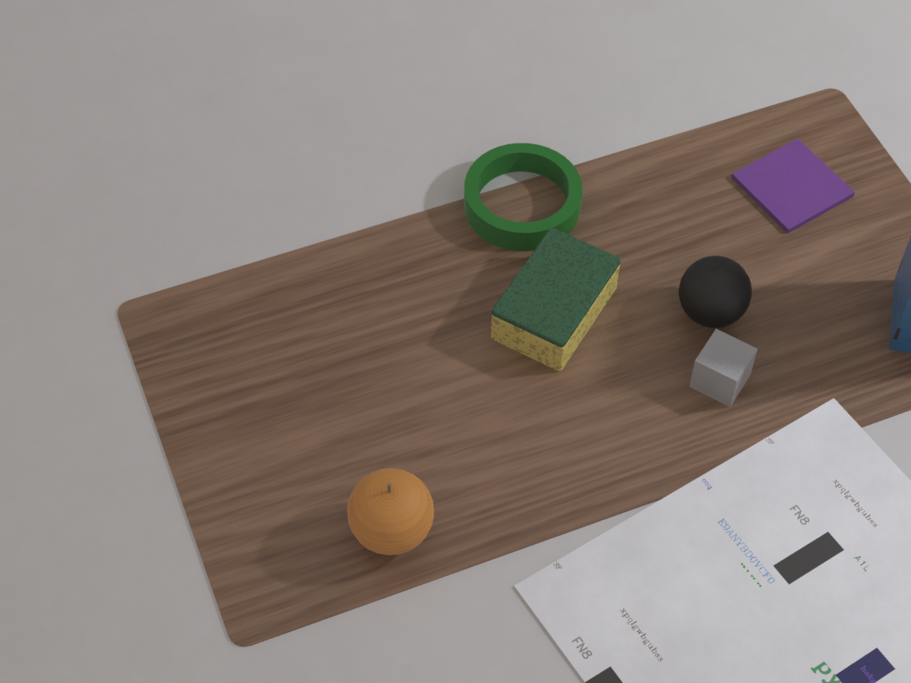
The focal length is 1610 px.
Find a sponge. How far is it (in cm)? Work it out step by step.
Position in the image: (555, 298)
Opposite edges: (518, 352), (590, 244)
Size in the image = √((590 - 518)² + (352 - 244)²) = 130 px
Physical size ≈ 10.5 cm
Depth = focal length × physical size / size in the image = 1610 × 10.5 / 130 = 130.0 cm
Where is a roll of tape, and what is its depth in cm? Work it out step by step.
Position in the image: (527, 162)
Opposite edges: (464, 196), (581, 196)
Size in the image = 581 - 464 = 117 px
Physical size ≈ 9.7 cm
Depth = focal length × physical size / size in the image = 1610 × 9.7 / 117 = 133.5 cm
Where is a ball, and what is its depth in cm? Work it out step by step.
Position in the image: (715, 291)
Opposite edges: (679, 291), (751, 291)
Size in the image = 751 - 679 = 72 px
Physical size ≈ 5.5 cm
Depth = focal length × physical size / size in the image = 1610 × 5.5 / 72 = 123.0 cm
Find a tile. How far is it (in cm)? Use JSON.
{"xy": [792, 185], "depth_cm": 136.0}
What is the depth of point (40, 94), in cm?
142.6
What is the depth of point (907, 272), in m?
1.25
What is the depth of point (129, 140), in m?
1.40
